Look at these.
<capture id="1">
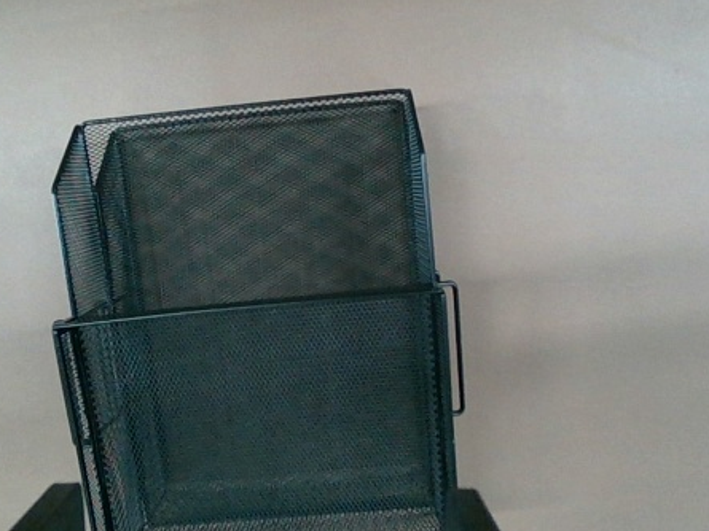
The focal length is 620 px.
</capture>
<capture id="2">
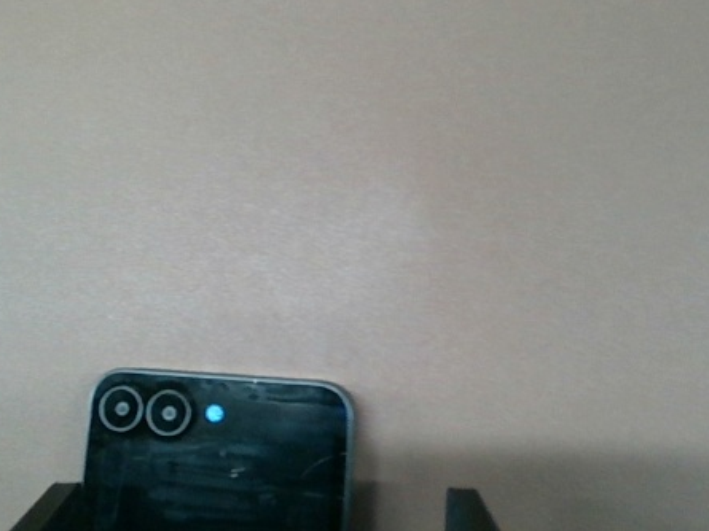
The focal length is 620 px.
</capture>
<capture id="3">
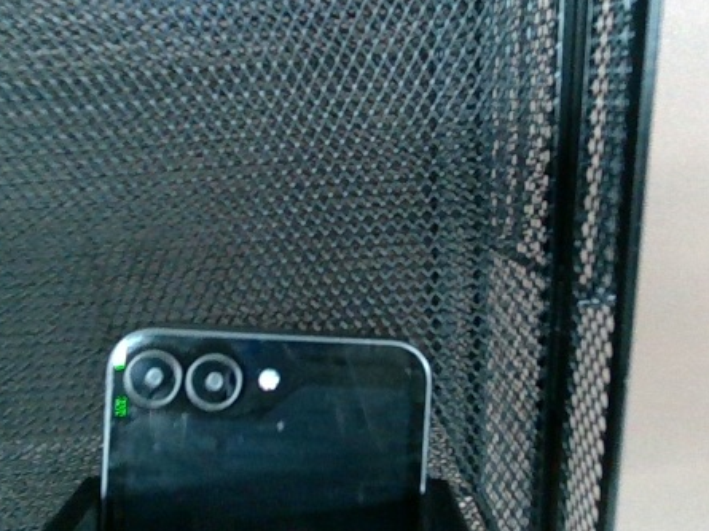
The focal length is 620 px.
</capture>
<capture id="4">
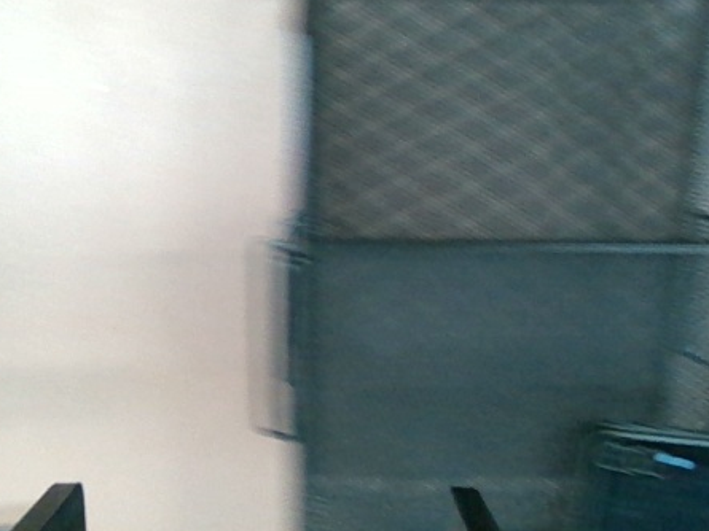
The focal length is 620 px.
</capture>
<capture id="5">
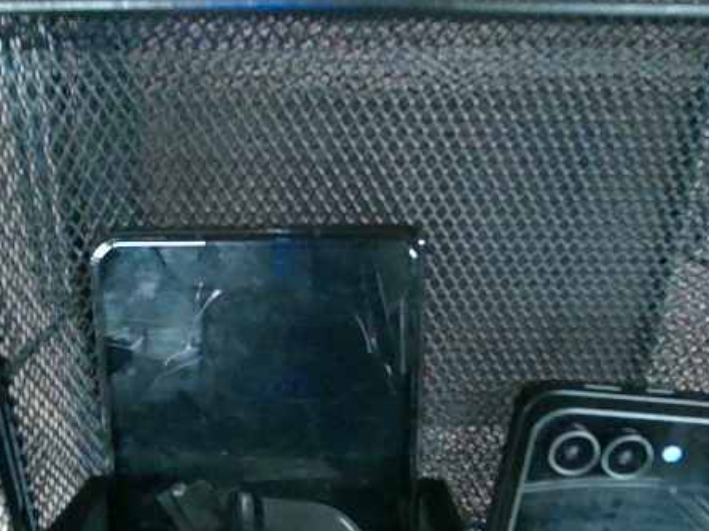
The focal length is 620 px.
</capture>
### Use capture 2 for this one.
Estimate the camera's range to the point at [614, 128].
18.6 cm

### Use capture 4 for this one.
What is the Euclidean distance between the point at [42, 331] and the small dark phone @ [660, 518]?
36.8 cm

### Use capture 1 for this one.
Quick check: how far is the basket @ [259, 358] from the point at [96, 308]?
15.5 cm

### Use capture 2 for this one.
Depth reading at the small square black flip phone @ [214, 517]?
15.6 cm

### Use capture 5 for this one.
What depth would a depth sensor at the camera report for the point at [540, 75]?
25.5 cm

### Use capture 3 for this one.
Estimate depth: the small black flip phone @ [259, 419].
13.3 cm

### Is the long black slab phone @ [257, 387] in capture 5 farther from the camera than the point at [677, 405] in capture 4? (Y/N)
N

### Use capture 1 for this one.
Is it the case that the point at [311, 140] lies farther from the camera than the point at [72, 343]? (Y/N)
Y

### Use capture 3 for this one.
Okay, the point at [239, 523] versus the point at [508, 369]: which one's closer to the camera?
the point at [239, 523]

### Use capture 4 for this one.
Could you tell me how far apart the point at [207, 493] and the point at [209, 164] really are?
22.8 cm

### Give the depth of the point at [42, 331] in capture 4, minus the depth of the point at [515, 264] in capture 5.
11.3 cm

